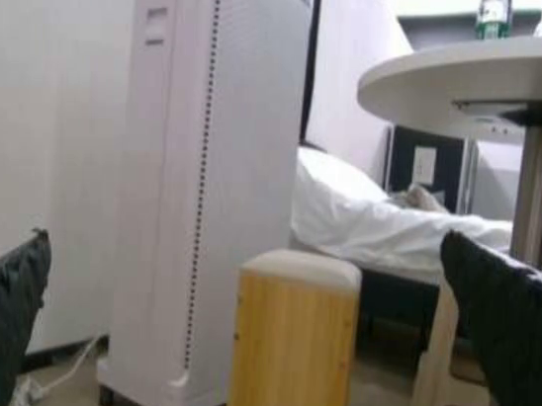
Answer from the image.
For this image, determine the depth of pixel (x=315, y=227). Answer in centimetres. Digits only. 226.2
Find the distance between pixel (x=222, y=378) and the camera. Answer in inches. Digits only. 51.7
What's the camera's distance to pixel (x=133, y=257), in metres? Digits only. 1.235
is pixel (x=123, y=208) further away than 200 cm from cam no
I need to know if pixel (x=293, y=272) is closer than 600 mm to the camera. no
